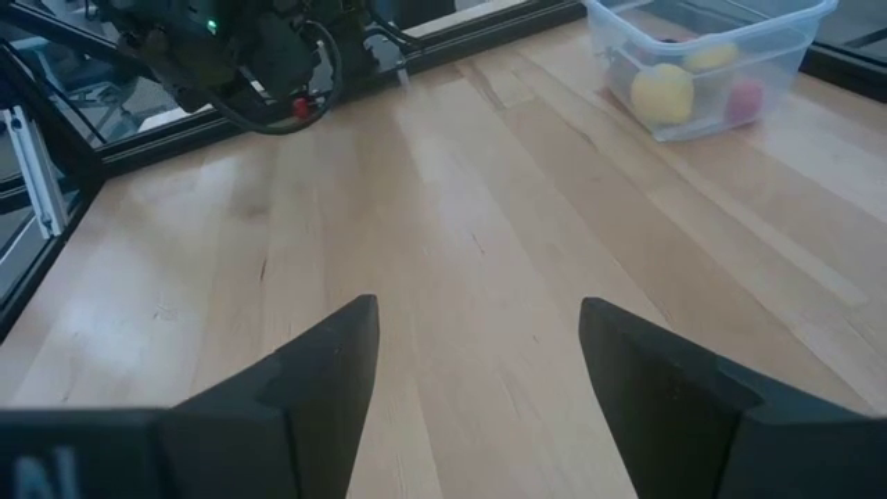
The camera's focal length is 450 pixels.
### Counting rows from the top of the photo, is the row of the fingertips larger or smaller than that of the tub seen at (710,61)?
larger

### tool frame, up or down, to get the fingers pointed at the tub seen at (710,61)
up

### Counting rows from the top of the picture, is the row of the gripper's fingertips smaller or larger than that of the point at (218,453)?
smaller

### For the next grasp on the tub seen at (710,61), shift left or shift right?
right

